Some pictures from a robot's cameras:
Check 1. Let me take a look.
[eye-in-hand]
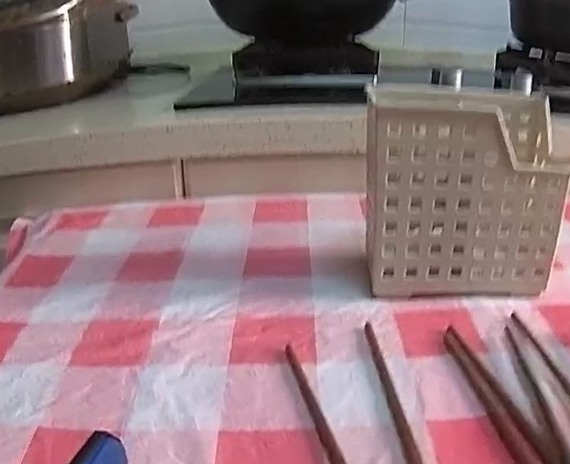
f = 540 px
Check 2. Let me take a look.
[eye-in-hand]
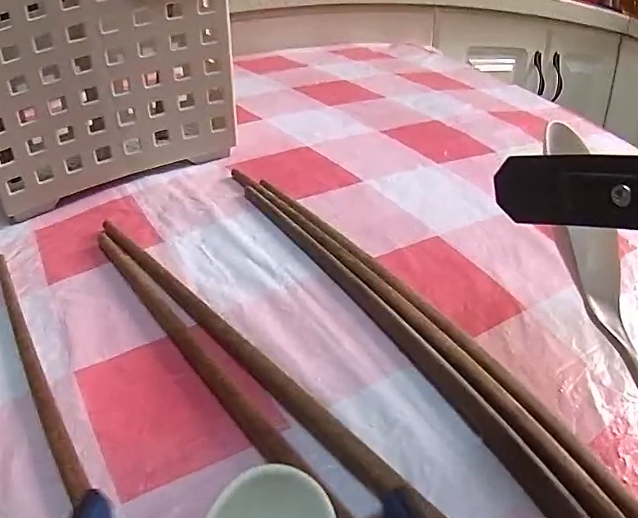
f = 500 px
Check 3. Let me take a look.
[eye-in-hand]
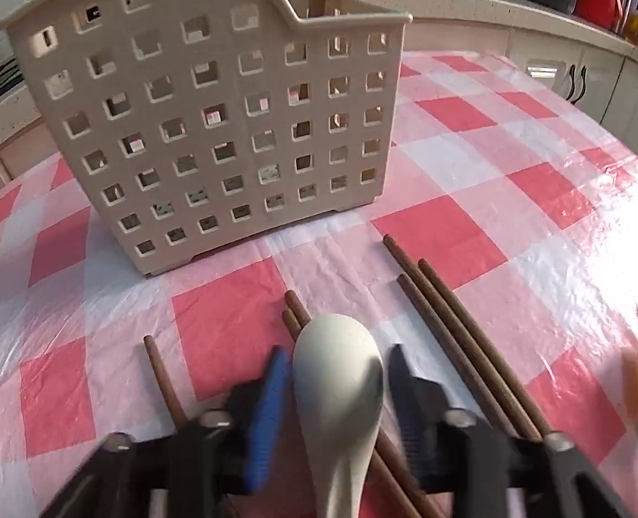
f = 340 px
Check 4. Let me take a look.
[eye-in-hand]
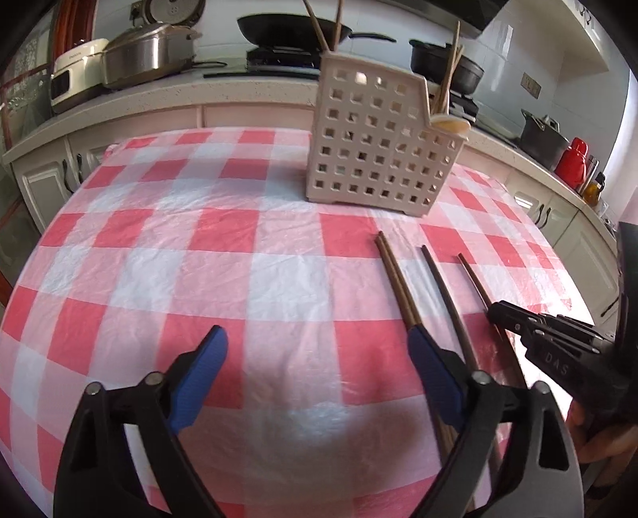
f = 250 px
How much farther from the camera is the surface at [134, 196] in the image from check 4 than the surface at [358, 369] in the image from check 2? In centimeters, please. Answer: 5.0 cm
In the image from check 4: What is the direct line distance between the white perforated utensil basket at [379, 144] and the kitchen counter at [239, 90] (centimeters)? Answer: 27.5 cm
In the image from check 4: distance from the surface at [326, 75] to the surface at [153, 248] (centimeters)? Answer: 19.8 cm
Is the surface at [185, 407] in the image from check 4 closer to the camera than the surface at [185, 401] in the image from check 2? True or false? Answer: true
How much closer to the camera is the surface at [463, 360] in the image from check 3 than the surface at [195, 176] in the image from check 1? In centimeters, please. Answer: 48.0 cm
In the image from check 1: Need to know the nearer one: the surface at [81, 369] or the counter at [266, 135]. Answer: the surface at [81, 369]
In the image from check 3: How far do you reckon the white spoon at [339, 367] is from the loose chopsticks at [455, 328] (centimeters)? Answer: 5.9 cm
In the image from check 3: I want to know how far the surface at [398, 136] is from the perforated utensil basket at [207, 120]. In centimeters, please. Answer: 15.8 cm
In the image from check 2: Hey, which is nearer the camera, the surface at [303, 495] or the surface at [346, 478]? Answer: the surface at [303, 495]
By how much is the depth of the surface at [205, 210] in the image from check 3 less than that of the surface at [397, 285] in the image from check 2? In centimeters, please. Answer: 4.8 cm
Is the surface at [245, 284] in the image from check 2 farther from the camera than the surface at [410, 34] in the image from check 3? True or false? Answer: false
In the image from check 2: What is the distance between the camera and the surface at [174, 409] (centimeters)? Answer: 15.0 cm
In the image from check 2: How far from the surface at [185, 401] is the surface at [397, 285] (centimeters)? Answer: 9.3 cm
